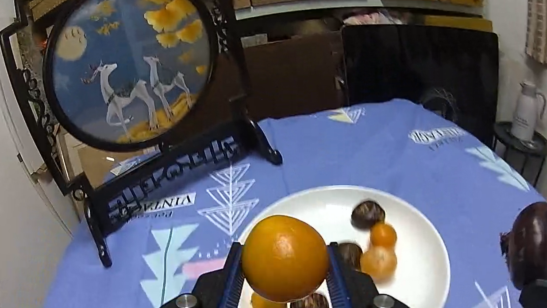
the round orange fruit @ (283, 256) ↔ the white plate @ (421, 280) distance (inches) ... 10.0
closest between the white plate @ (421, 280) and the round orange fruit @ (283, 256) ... round orange fruit
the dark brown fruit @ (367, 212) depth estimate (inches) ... 13.7
